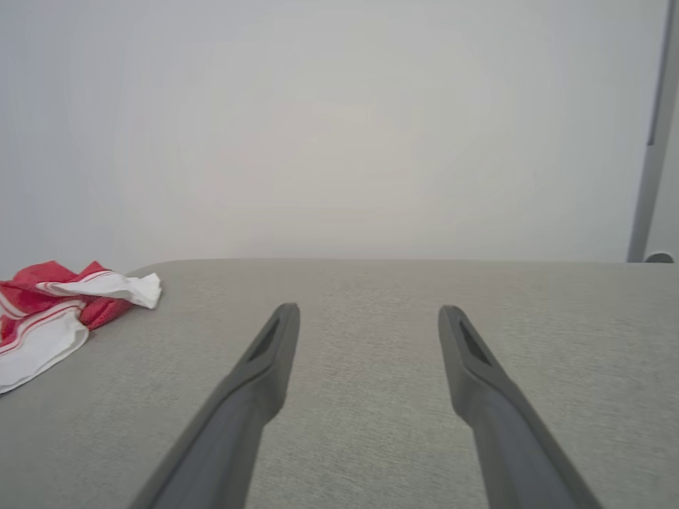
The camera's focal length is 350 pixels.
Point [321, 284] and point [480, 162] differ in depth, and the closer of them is point [321, 284].
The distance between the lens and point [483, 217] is 0.597 m.
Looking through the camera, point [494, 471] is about 0.066 m away.
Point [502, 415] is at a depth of 0.069 m.
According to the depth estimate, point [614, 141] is 0.483 m from the camera.
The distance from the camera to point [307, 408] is 0.273 m.
